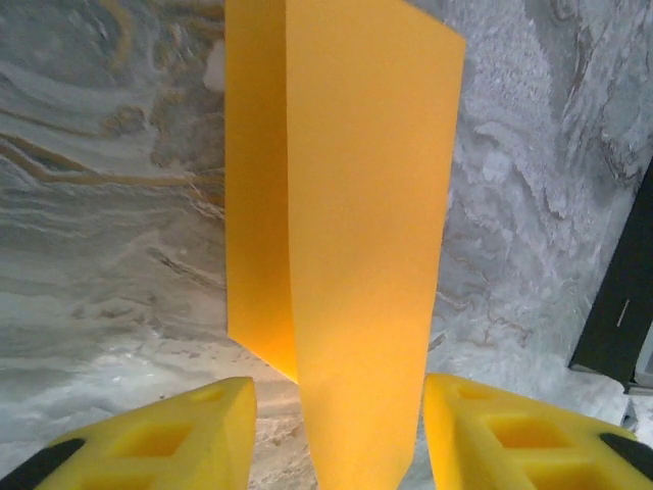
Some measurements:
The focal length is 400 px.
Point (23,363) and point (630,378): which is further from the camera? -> Point (630,378) lies farther out.
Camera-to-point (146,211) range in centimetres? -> That's 10 cm.
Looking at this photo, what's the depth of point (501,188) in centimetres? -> The depth is 20 cm.
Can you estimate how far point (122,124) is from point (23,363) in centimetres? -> My estimate is 6 cm.
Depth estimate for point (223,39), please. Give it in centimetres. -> It's roughly 10 cm from the lens.
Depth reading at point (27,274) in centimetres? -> About 9 cm.
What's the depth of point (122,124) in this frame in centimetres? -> About 9 cm.
